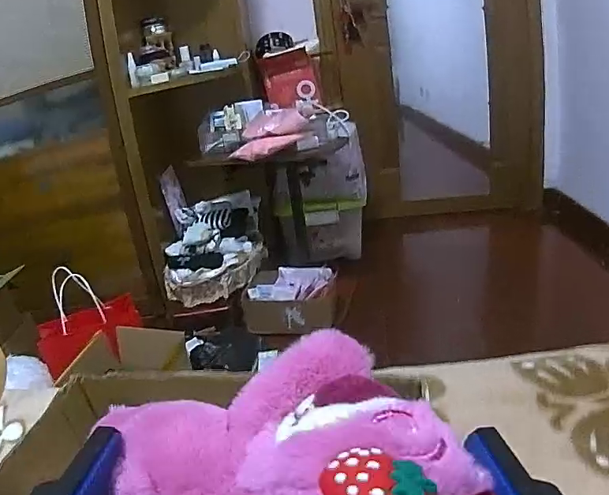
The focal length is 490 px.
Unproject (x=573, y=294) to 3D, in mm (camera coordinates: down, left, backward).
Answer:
(130, -855, -1377)

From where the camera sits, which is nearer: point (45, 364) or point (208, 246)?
point (45, 364)

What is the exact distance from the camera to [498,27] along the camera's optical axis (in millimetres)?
1694

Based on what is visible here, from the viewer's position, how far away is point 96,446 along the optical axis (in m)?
0.09

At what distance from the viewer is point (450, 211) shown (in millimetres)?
2042

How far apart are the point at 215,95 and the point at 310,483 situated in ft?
4.81

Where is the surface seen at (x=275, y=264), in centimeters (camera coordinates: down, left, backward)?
(5.2, 9.0, -152.9)

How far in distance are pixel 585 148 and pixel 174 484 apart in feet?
6.44

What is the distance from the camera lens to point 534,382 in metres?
0.39

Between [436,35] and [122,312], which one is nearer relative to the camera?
[122,312]

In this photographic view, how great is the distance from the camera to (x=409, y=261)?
1677mm

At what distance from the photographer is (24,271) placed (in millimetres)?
1423

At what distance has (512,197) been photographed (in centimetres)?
198.9

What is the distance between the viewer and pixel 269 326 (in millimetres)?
1267

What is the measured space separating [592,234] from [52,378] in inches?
72.00

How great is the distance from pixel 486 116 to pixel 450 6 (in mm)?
480

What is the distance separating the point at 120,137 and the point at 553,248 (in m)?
1.53

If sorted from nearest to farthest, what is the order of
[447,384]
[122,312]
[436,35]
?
[447,384]
[122,312]
[436,35]

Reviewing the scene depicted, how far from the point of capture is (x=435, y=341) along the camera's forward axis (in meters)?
1.24

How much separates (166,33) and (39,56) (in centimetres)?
38.5

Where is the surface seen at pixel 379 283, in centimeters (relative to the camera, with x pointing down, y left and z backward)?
(11.3, -24.4, -156.2)

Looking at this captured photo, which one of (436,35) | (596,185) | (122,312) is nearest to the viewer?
(122,312)

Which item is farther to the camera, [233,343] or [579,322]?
[579,322]
